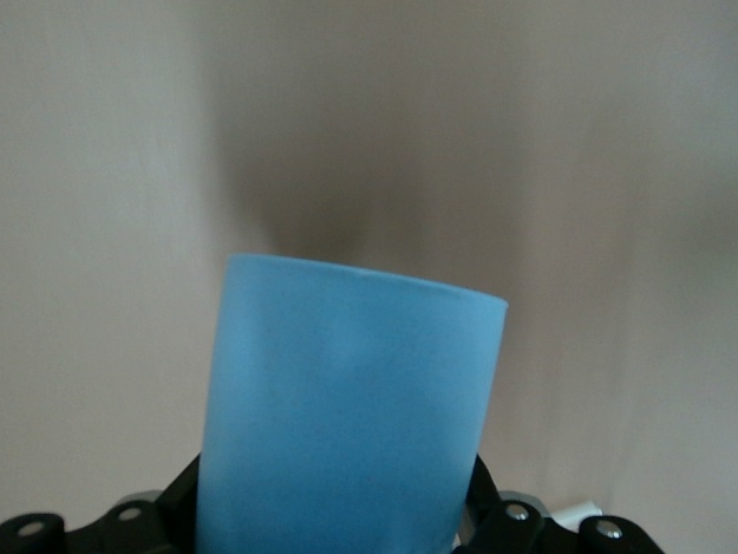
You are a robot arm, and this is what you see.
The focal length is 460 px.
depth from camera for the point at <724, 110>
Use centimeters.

about 38.7 cm

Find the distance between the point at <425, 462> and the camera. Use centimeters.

about 9.9 cm

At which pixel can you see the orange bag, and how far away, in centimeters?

The camera can't see the orange bag from here.

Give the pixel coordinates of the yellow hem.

I can't spot any yellow hem.

